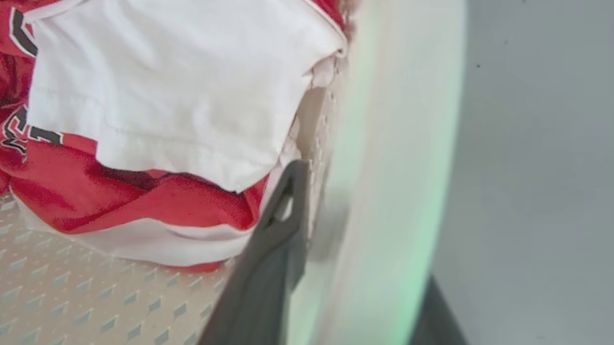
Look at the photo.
Operator: Which is closer: the surface at 9,55, the surface at 117,22? Answer in a sentence.
Robot: Comparing the surface at 9,55 and the surface at 117,22, the smaller distance from the camera belongs to the surface at 117,22.
Operator: How far into the scene is the surface at 47,242, counting from the camera? Answer in a sentence.
Robot: The camera sees the surface at 47,242 at a depth of 0.205 metres.
Operator: The surface at 190,215 is how far from the camera? Answer in a sentence.
Robot: The camera sees the surface at 190,215 at a depth of 0.188 metres.
Operator: Depth of the surface at 487,331 from the viewer? Answer in a sentence.
Robot: The distance from the camera to the surface at 487,331 comes out to 0.269 metres.
